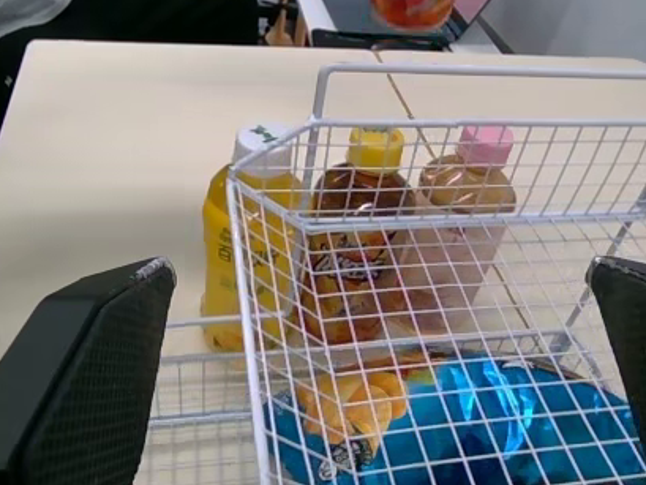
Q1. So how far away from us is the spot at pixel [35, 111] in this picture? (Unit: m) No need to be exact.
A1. I'd estimate 0.58 m.

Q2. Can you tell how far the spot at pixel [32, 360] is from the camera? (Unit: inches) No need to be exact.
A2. Estimated at 3 in.

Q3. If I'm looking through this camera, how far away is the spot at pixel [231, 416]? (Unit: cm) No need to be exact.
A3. 36 cm.

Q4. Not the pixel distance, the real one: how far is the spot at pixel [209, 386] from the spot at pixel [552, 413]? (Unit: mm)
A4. Best guess: 196 mm.

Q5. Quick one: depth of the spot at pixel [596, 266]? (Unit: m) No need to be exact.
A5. It's about 0.10 m away.

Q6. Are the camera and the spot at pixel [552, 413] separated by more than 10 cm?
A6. yes

